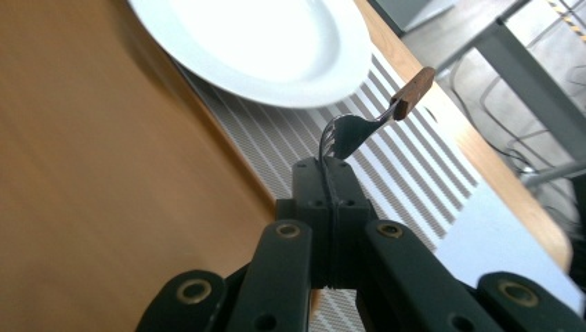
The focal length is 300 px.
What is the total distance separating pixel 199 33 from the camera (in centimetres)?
22.6

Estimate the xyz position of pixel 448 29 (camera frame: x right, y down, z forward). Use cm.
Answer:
(116.7, -102.0, 221.7)

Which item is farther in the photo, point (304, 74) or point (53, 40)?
point (304, 74)

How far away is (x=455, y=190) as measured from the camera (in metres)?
0.303

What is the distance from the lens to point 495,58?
1.415 meters

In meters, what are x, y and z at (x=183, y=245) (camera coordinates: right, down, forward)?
(-0.062, 0.045, 0.172)

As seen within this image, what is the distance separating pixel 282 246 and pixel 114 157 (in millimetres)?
150

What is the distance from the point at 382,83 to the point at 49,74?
0.277m

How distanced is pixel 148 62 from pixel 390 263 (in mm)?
212

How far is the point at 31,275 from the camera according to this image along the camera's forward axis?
0.140 metres

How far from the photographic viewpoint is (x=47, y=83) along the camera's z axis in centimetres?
17.7

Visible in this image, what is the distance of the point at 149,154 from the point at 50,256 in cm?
7.2

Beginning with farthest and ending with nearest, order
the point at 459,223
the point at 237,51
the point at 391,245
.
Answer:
the point at 459,223 > the point at 237,51 > the point at 391,245

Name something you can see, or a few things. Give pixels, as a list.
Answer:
- fork (360, 122)

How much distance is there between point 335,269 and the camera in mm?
84

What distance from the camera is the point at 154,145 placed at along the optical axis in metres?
0.188

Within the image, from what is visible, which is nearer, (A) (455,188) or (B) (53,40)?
(B) (53,40)

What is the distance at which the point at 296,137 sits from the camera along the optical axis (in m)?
0.242
